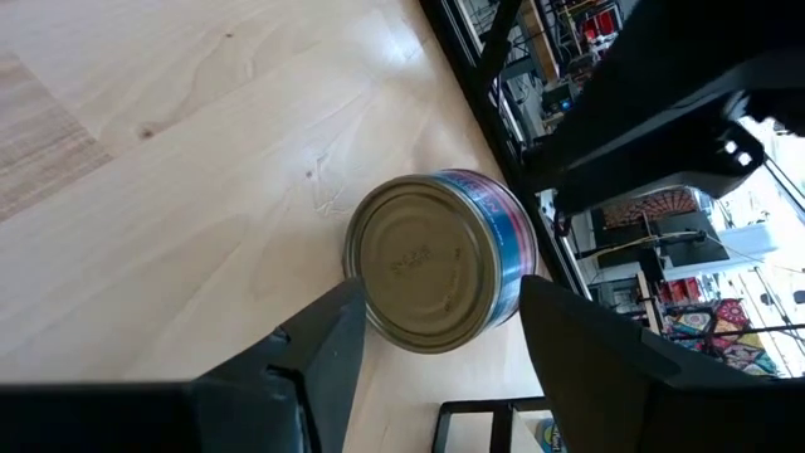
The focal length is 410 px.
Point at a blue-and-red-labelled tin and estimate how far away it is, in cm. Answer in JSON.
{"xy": [440, 251], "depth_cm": 16.4}
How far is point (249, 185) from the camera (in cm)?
16.3
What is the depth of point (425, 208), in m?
0.166
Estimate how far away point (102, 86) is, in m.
0.124
